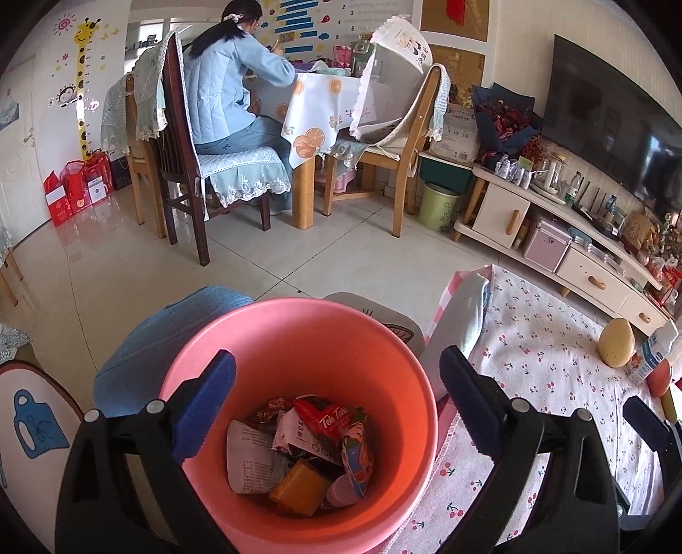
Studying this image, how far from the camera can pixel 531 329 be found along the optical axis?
302mm

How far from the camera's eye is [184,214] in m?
1.19

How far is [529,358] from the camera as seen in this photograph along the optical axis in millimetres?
259

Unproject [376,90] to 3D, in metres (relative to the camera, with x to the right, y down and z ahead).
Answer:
(0.184, -0.869, 0.975)

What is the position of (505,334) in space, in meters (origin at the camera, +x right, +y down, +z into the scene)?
(0.224, 0.075, 0.290)

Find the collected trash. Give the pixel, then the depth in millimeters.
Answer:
(307, 451), 235 millimeters

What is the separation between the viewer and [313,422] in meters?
0.26

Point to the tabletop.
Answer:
[554, 383]

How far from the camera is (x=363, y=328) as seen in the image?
0.23 m

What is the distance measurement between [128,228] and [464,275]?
180.8cm

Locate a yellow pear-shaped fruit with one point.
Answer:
(616, 343)

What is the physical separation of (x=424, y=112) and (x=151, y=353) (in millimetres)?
1206

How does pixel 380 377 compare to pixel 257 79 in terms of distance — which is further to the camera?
pixel 257 79

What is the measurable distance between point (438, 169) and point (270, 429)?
1430 mm

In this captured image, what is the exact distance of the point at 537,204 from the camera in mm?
1019

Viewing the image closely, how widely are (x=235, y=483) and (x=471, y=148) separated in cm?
156.8

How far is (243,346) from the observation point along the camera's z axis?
0.23m

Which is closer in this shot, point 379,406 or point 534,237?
point 379,406

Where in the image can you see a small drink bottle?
(650,358)

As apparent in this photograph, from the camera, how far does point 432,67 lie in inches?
30.13

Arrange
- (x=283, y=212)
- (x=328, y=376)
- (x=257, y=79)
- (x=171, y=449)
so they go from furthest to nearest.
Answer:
(x=283, y=212) > (x=257, y=79) > (x=328, y=376) > (x=171, y=449)

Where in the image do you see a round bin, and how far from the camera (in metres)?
(298, 341), 0.255 metres
